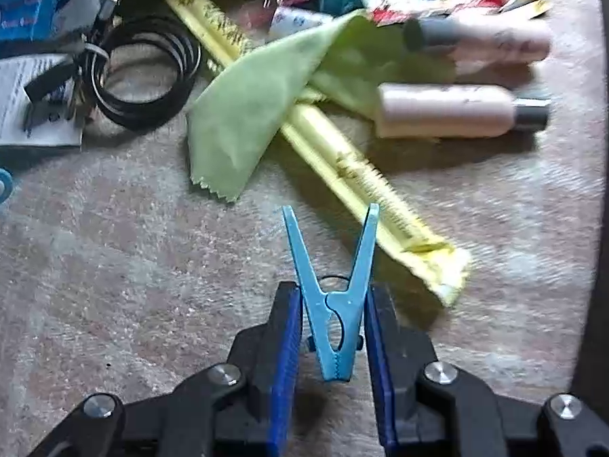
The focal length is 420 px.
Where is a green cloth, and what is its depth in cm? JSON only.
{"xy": [348, 56], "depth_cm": 15.5}
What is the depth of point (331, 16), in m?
0.165
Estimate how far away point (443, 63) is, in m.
0.150
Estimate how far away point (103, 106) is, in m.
0.160
